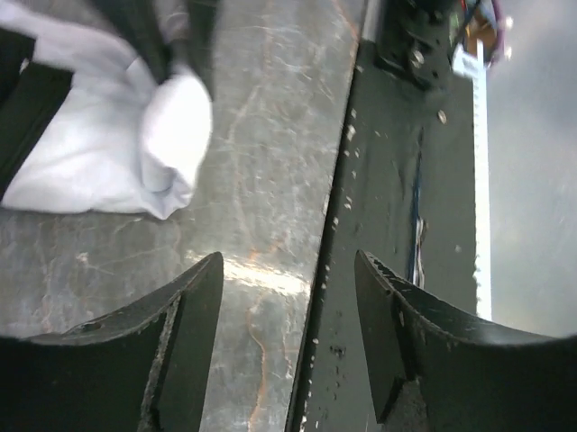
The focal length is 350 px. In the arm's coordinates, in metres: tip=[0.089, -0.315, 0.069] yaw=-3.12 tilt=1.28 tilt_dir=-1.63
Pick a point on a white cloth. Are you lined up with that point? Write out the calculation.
White cloth: pixel (123, 146)
Where the gripper would land if lowered vertically: (264, 288)
Offset right in the image ≈ -0.082 m
Offset up in the image ≈ 0.065 m
Image right, in the arm's axes = (cos(yaw), sin(yaw)) = (cos(-3.12), sin(-3.12)) = (-1.000, -0.022)
Image up, in the arm's axes = (-sin(yaw), cos(yaw)) = (0.022, -1.000)
Move = offset right × image right + offset up × image up = -0.082 × (-1.000, -0.022) + 0.065 × (0.022, -1.000) = (0.083, -0.063) m
Goal = tip + move = (0.089, -0.315) + (0.083, -0.063) = (0.172, -0.378) m
Distance to move = √(0.083² + (-0.063)²) = 0.104 m
Lined up (within 0.02 m)? 0.104 ≥ 0.02, so no
